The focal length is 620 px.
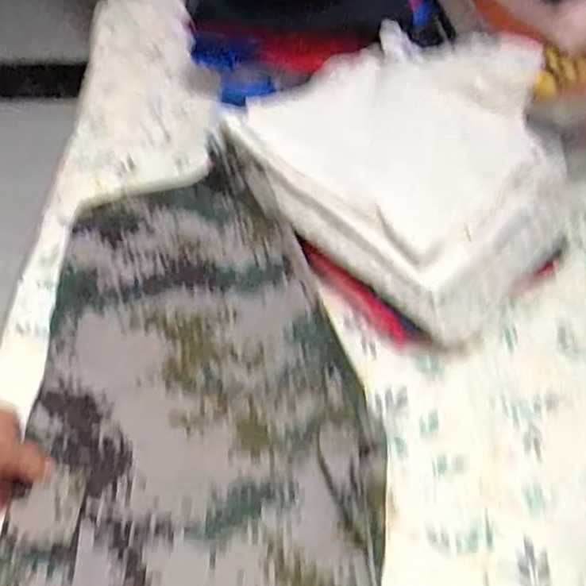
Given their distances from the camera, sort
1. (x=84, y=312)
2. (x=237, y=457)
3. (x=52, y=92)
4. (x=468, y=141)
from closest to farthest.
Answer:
(x=237, y=457)
(x=84, y=312)
(x=468, y=141)
(x=52, y=92)

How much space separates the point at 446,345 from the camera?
62.1 cm

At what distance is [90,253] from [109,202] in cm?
9.7

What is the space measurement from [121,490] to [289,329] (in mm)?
232

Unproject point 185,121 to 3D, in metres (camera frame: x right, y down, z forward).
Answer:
(-0.163, -0.259, 0.946)

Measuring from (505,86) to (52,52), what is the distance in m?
1.705

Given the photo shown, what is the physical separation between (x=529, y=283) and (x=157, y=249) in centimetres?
42.1

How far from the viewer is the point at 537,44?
27.82 inches

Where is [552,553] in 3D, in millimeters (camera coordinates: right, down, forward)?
(214, 215, 515)

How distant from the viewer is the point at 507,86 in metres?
0.725

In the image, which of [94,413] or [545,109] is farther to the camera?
[545,109]

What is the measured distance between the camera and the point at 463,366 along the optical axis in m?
0.616

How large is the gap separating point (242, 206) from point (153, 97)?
396 mm

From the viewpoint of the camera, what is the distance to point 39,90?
2.166 m

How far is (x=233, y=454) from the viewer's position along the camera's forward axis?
22.41 inches

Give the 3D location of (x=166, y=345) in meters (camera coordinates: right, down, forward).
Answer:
(-0.128, 0.053, 0.629)

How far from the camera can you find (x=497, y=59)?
727 millimetres

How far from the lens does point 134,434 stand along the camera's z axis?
0.577 metres

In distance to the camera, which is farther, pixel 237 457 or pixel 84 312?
pixel 84 312

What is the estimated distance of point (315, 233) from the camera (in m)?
0.663

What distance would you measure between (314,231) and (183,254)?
0.165 m

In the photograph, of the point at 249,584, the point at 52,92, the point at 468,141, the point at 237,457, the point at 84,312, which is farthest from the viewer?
the point at 52,92
